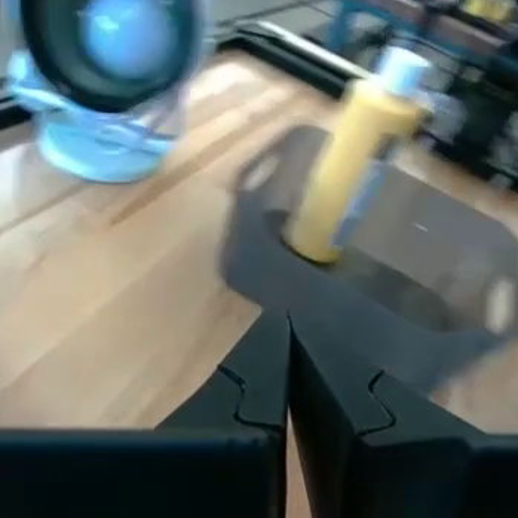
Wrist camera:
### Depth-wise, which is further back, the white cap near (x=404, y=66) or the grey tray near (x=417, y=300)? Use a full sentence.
Of the white cap near (x=404, y=66) and the grey tray near (x=417, y=300), the one with the larger depth is the grey tray.

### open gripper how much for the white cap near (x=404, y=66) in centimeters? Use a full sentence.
The physical width of the white cap near (x=404, y=66) comes out to 2.9 centimetres.

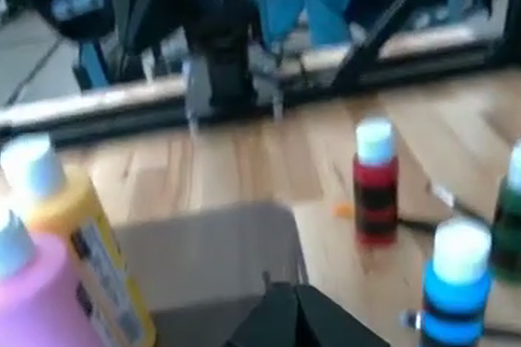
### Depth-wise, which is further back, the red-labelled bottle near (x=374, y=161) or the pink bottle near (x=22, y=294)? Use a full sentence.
Of the red-labelled bottle near (x=374, y=161) and the pink bottle near (x=22, y=294), the one with the larger depth is the red-labelled bottle.

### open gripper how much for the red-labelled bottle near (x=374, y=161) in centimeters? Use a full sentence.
The physical width of the red-labelled bottle near (x=374, y=161) comes out to 3.1 centimetres.

